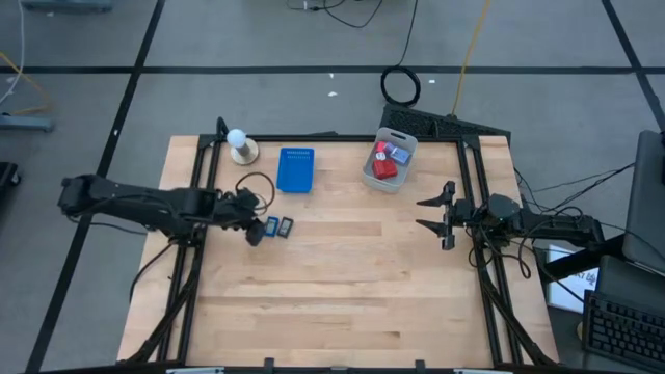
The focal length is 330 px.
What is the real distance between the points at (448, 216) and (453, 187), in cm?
7.9
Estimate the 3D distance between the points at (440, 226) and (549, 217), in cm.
28.9
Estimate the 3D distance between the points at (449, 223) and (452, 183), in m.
0.110
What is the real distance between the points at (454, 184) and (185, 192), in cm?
67.8
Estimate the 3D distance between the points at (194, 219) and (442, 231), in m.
0.603
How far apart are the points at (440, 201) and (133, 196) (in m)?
0.739
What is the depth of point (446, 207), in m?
0.892
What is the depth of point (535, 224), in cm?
85.4
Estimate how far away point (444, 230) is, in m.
0.845
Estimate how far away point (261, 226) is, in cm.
87.4
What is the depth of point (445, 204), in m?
0.897
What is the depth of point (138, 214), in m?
0.837
